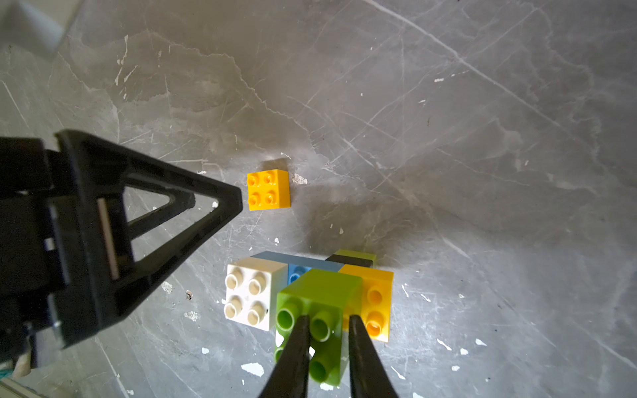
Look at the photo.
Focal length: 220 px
Seen from the wrist camera, the yellow brick at (268, 184) is offset from the fingertips by 4.8 centimeters left.
Horizontally, the blue brick at (299, 264) is offset from the gripper to the left.
To reach the lime green brick at (350, 253), the hand has to go right.
Projected onto the approach axis, the distance from the fingertips to the blue brick at (299, 264) comes to 3.9 centimeters.
